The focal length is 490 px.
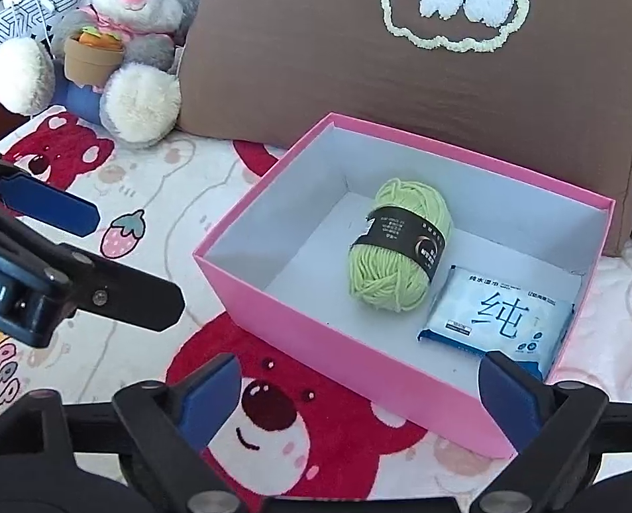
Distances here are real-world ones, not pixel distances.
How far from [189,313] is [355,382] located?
7.93 inches

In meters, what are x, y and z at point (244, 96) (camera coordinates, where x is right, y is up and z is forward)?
(-0.094, 0.203, 0.602)

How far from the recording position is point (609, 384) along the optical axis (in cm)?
35.7

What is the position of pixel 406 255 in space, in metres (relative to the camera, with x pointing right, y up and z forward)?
(0.075, 0.001, 0.408)

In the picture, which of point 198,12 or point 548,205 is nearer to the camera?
point 548,205

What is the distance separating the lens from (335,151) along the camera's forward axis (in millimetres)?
513

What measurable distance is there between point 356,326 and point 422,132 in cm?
19.7

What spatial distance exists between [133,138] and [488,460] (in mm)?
614

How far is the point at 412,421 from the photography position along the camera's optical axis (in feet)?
1.24

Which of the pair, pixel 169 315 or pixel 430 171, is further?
pixel 430 171

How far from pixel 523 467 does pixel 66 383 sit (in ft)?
1.64

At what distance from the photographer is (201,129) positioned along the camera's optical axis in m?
0.68

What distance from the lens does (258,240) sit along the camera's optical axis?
0.46 meters

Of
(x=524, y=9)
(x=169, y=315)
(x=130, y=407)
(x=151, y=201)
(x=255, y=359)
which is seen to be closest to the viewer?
(x=130, y=407)

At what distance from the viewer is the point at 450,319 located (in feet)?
1.35

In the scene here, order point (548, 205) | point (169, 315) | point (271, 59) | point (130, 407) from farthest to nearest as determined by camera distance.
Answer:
point (271, 59) > point (548, 205) > point (169, 315) > point (130, 407)

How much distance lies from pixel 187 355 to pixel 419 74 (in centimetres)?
34.8

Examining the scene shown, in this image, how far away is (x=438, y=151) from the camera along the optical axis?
1.414ft

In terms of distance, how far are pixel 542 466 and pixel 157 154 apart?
707 millimetres

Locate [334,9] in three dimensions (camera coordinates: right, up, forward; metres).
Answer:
(0.016, 0.264, 0.482)

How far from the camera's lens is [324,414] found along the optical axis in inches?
15.84

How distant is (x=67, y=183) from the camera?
67.8 cm
